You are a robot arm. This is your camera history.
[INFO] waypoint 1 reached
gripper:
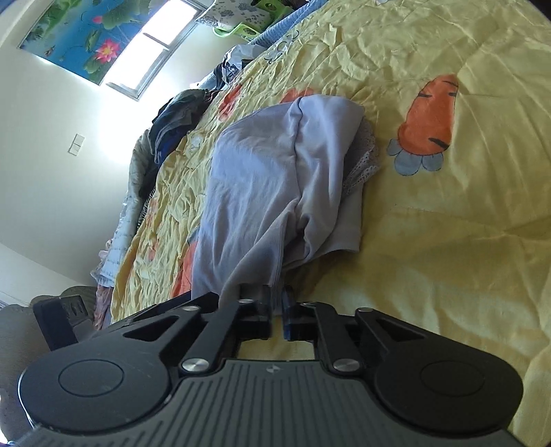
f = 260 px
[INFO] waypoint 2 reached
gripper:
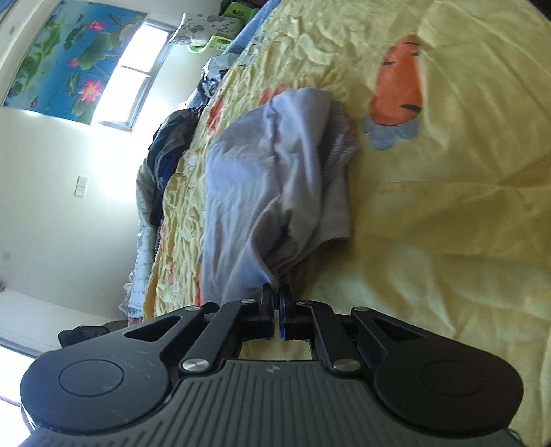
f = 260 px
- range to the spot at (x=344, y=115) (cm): 17.6
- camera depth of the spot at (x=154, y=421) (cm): 3.5
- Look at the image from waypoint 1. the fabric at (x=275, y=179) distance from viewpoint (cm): 21.6
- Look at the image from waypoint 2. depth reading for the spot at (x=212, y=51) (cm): 192.0
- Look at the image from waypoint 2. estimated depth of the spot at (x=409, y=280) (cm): 11.5
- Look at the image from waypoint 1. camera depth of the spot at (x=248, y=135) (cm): 28.5
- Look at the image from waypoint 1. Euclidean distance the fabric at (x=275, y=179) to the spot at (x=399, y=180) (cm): 10.4
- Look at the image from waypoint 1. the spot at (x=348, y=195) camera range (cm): 17.0
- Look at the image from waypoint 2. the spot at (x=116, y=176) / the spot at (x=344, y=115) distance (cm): 225.8
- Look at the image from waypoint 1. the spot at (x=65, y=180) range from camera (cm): 165.3
